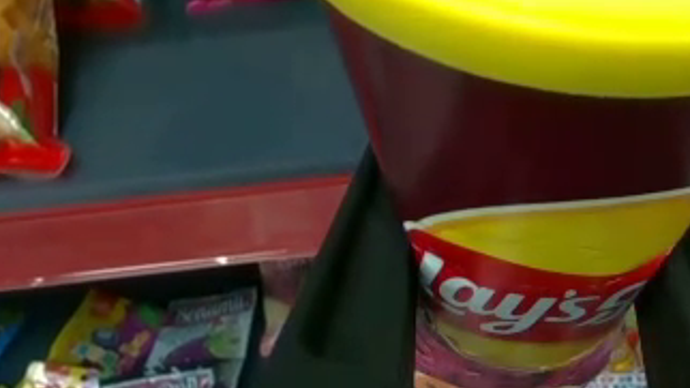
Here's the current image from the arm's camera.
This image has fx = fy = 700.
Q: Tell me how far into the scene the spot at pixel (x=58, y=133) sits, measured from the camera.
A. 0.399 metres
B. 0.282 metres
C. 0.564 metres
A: A
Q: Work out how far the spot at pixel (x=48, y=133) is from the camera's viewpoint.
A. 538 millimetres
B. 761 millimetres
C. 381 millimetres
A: C
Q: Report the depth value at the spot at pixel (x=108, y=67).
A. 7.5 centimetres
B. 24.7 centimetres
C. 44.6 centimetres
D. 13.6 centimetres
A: C
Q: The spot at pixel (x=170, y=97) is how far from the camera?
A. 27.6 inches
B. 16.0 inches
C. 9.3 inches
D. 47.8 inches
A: B
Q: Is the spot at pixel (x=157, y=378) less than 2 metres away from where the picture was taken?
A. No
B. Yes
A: B
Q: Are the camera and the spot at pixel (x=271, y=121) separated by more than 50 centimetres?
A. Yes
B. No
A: B
